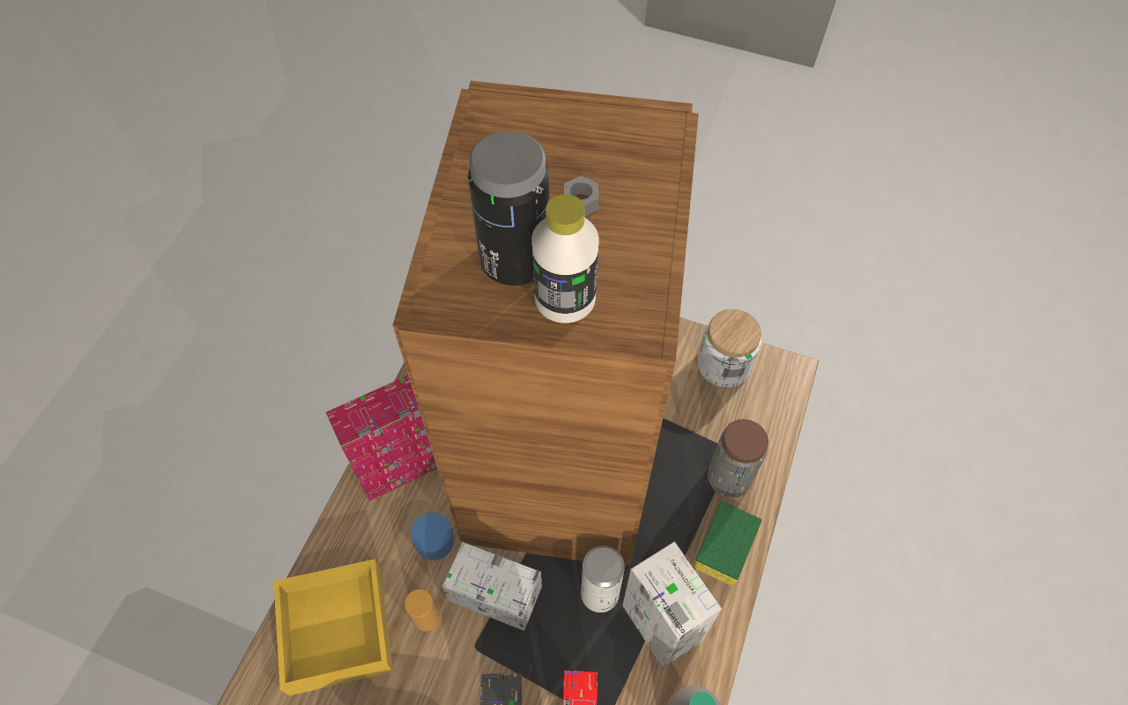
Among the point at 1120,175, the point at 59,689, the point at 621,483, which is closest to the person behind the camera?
the point at 621,483

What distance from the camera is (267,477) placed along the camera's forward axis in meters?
2.16

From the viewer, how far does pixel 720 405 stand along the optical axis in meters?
1.37

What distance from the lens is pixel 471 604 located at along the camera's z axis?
1.17 meters

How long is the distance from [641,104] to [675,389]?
1.928 ft

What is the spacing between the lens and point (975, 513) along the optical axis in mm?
2116

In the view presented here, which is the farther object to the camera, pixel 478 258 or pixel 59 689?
pixel 59 689

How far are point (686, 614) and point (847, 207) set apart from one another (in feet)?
6.16

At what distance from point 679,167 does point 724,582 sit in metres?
0.63

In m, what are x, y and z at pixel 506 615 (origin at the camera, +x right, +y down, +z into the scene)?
(-0.076, 0.347, 1.149)

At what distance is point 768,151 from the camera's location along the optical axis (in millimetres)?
2718

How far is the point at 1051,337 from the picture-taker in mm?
2371

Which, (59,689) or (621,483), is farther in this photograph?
(59,689)

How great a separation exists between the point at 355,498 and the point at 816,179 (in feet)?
6.22

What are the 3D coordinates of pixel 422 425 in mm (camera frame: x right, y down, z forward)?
(-192, 98, 1181)

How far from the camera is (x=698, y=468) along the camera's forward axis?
131.0 cm

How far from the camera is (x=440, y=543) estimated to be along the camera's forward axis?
1.21 meters
